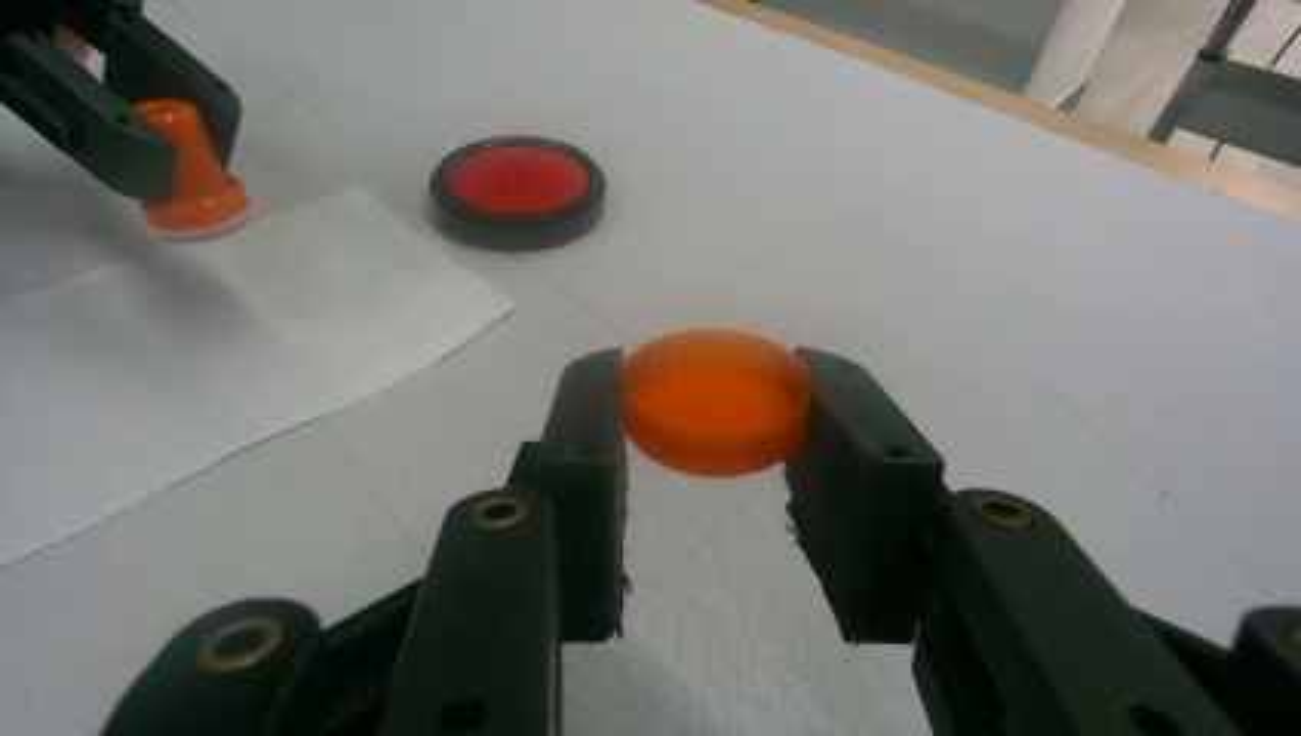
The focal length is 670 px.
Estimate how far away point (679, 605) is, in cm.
15.6
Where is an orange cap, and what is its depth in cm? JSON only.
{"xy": [204, 210], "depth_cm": 17.9}
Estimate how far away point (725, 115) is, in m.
0.35
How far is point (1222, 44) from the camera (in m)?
1.25
